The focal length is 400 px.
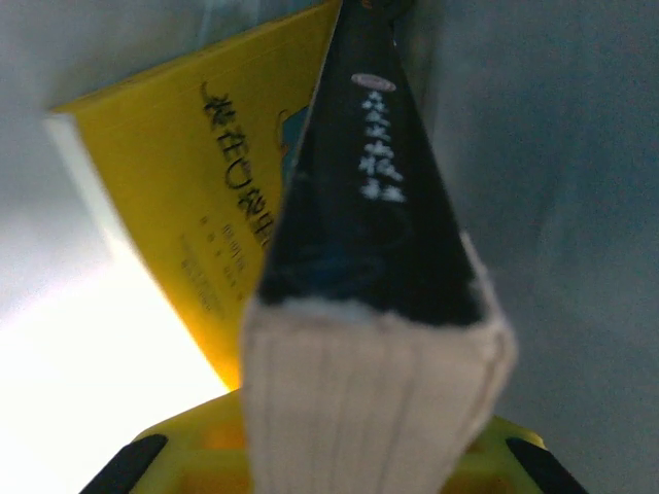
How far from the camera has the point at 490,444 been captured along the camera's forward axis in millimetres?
61

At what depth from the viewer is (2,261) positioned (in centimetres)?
11.8

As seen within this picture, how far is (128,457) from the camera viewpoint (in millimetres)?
57

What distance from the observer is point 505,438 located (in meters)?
0.06

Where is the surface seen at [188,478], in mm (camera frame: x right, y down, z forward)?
(-19, 31, 54)

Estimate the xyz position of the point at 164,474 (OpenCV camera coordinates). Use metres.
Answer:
(-0.022, 0.031, 0.054)

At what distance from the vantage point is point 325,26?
0.505 feet

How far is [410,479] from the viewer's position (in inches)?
1.94

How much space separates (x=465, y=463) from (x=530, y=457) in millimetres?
10

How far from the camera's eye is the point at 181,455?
5.8 centimetres

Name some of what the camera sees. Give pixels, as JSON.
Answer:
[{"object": "yellow book", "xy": [197, 185]}, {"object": "black book", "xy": [376, 227]}]

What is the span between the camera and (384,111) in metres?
0.08
